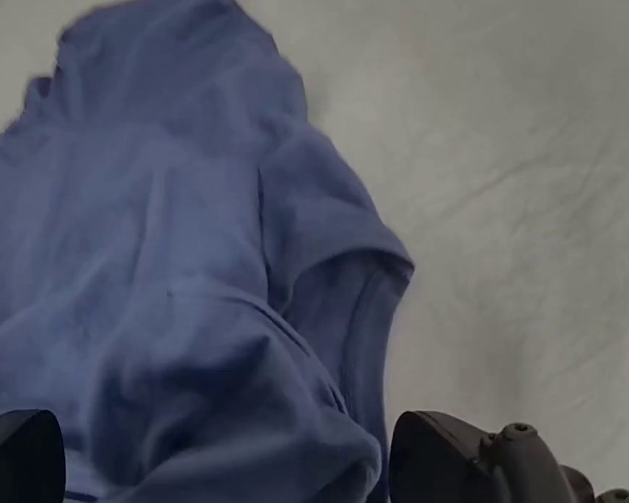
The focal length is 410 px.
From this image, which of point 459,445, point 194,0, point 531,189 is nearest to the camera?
point 459,445

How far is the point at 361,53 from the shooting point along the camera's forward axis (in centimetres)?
23.4

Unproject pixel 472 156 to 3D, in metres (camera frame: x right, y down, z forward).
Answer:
(0.079, -0.045, 0.192)

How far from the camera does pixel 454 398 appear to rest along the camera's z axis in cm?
14.7

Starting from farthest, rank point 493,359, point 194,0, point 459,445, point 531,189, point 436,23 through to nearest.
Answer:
point 194,0 → point 436,23 → point 531,189 → point 493,359 → point 459,445

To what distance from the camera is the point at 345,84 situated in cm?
22.3

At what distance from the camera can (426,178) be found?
0.190 meters

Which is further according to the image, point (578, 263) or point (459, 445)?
point (578, 263)

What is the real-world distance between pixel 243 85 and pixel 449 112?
116 mm

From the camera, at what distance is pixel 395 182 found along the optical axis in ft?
0.628

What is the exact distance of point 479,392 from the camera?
14.7 centimetres

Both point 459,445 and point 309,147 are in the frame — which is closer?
point 459,445

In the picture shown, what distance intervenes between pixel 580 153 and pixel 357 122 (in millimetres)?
119

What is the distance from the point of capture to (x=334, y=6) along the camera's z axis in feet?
0.857

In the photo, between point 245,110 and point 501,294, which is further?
point 245,110

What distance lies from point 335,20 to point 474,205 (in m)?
0.163

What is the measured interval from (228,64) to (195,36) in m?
0.052

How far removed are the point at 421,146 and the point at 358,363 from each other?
11.1cm

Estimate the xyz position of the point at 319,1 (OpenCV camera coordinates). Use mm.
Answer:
(11, -183, 267)

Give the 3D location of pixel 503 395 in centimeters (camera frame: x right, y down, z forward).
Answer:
(7.5, 5.5, 14.5)

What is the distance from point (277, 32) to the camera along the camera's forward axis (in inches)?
10.04

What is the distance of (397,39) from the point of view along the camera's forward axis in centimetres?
23.6

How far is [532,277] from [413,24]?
0.177 m
